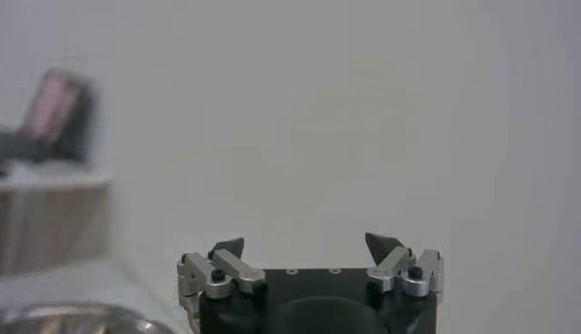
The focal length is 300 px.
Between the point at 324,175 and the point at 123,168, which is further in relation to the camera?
the point at 123,168

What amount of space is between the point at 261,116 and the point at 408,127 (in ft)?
0.837

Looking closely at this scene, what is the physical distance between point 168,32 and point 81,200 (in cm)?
59.2

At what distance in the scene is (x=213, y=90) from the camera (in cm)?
60.7

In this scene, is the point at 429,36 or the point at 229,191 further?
the point at 229,191

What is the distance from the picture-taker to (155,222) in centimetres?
71.7

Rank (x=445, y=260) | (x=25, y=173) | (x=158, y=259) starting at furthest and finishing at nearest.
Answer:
(x=25, y=173) → (x=158, y=259) → (x=445, y=260)

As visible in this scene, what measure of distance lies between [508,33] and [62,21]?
1.253 m

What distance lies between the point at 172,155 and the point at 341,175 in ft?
1.385

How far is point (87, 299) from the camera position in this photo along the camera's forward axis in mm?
669

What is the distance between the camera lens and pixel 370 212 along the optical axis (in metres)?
0.429

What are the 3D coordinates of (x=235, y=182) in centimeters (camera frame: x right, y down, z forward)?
(-11.0, 2.0, 57.6)

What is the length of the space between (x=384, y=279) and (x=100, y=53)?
3.389 ft

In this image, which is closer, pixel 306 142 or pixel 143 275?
pixel 306 142

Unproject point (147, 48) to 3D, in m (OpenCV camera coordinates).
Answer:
(-0.365, -0.311, 0.745)

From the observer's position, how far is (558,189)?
0.316m

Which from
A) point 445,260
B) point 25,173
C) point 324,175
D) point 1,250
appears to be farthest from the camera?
point 1,250

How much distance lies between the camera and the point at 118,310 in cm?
36.9

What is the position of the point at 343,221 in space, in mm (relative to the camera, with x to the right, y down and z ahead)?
(77, 75, 453)

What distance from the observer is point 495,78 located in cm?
34.5

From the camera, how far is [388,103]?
41.3 cm

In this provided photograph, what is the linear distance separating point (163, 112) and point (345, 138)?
0.469 metres

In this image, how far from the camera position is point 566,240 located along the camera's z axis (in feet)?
1.031
